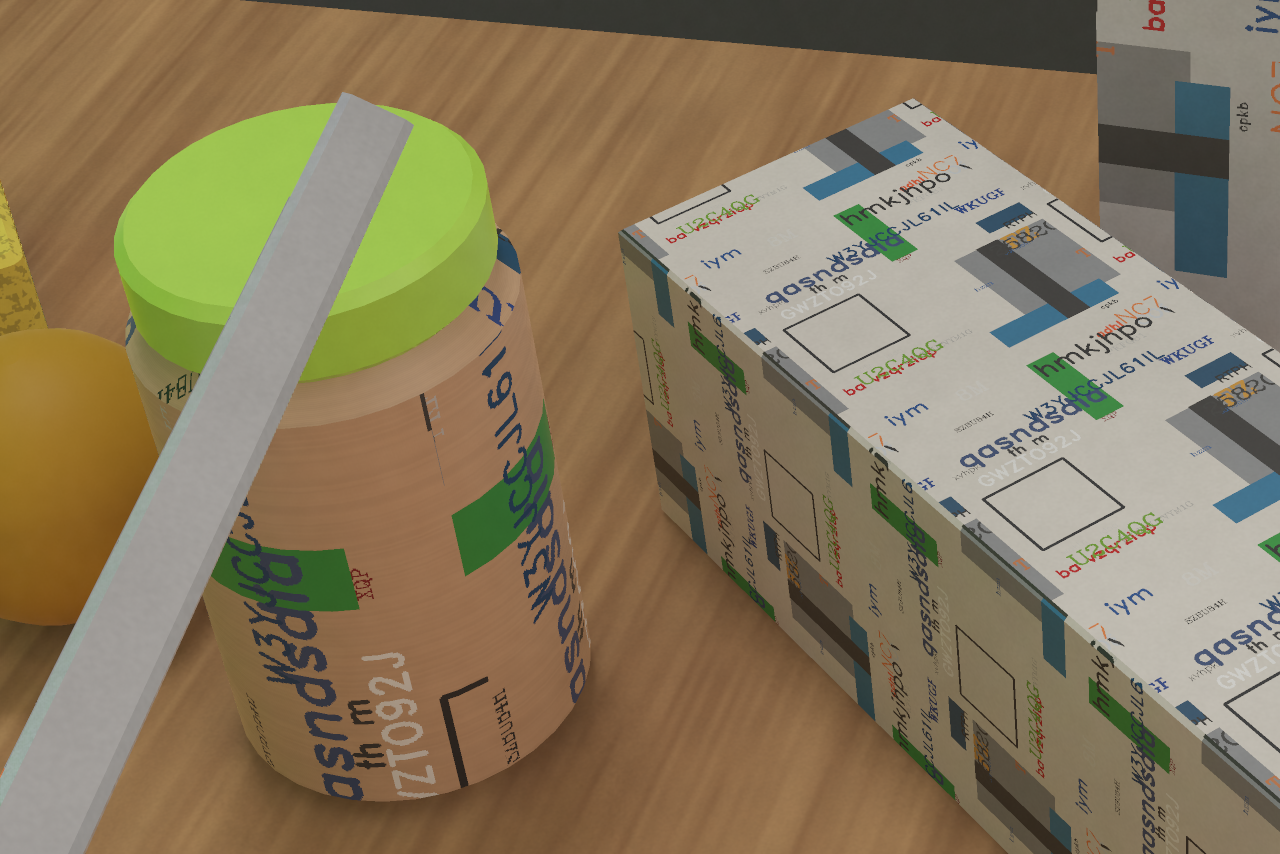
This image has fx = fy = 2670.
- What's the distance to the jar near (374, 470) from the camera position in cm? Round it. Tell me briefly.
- Around 42 cm.
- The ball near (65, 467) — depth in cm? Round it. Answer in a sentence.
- It's about 48 cm away.
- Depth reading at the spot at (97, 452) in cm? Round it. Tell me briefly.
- Depth: 49 cm.
